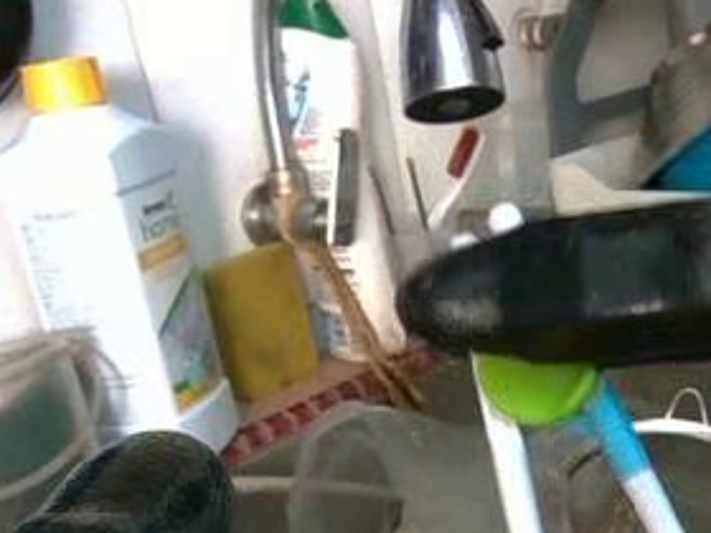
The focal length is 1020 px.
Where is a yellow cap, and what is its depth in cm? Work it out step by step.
Location: (57, 85)
Edge pixels: (23, 90), (103, 77)
Size in pixels = sqrt((103 - 23)**2 + (90 - 77)**2) = 81 px
Actual size ~ 4.0 cm
Distance = focal length * actual size / size in pixels = 1020 * 4.0 / 81 = 50.4 cm
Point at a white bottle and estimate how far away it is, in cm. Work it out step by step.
Location: (92, 181)
Edge pixels: (29, 277), (185, 243)
Size in pixels = sqrt((185 - 29)**2 + (277 - 243)**2) = 160 px
Actual size ~ 8.2 cm
Distance = focal length * actual size / size in pixels = 1020 * 8.2 / 160 = 52.3 cm
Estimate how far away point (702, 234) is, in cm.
18.6
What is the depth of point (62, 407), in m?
0.510
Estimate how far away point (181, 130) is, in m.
0.643
